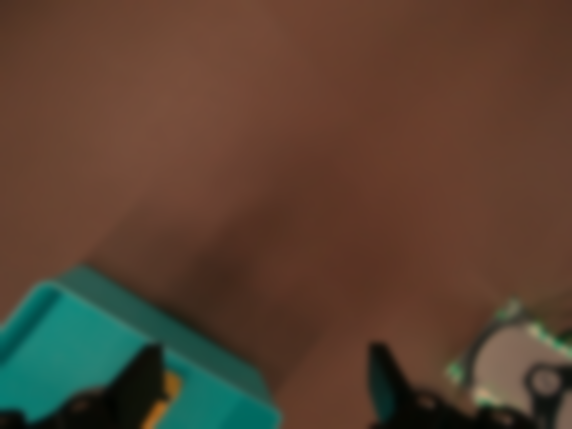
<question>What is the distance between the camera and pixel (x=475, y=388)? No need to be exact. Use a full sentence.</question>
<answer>From the viewpoint of this photo, pixel (x=475, y=388) is 63 cm away.</answer>
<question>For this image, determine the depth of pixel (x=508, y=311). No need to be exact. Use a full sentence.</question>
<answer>Looking through the camera, pixel (x=508, y=311) is about 64 cm away.</answer>
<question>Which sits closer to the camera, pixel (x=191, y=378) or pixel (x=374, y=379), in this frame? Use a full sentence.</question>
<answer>Measured from the camera, the closer of pixel (x=191, y=378) and pixel (x=374, y=379) is pixel (x=374, y=379).</answer>
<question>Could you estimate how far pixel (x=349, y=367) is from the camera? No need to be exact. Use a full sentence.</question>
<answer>Relative to the camera, pixel (x=349, y=367) sits at a depth of 57 cm.</answer>
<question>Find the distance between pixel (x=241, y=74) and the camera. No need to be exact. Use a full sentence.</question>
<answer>The camera sees pixel (x=241, y=74) at a depth of 45 cm.</answer>
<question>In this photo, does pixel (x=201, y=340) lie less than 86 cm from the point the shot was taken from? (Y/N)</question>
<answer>Y</answer>
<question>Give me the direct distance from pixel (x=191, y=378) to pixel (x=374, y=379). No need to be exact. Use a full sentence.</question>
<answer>A straight line from pixel (x=191, y=378) to pixel (x=374, y=379) would be 42 cm long.</answer>
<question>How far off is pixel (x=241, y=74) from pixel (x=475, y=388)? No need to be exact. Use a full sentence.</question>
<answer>Pixel (x=475, y=388) and pixel (x=241, y=74) are 67 cm apart.</answer>
